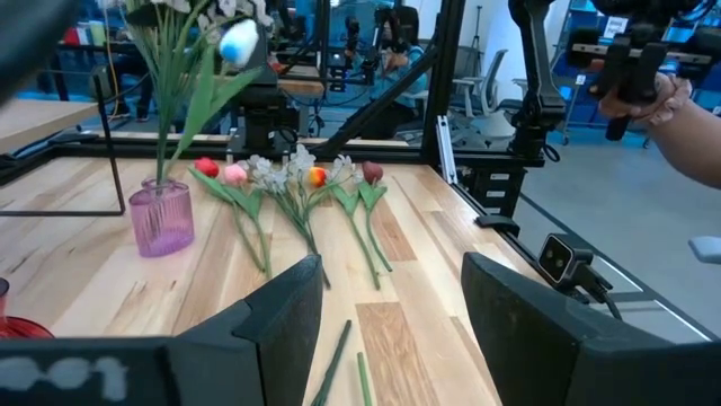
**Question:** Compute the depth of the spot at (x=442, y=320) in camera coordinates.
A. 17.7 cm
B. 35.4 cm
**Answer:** B

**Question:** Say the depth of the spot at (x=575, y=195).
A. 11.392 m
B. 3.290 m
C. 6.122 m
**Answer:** B

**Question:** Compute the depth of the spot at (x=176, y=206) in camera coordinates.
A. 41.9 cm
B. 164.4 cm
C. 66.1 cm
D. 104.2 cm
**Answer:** A

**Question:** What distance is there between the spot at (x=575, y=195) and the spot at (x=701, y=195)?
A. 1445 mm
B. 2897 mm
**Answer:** A

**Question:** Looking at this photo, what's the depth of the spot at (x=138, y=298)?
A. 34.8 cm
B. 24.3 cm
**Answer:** A

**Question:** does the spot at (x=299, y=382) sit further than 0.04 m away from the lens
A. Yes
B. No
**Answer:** A

